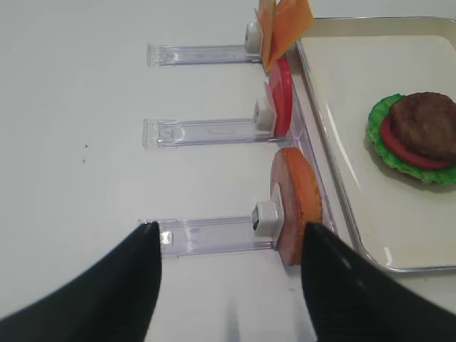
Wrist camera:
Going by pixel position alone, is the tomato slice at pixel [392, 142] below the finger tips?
no
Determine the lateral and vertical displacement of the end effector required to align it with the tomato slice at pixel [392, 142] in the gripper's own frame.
right 17.2 centimetres, down 5.1 centimetres
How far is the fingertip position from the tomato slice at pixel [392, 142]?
~30.1 centimetres
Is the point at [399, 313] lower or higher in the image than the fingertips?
lower
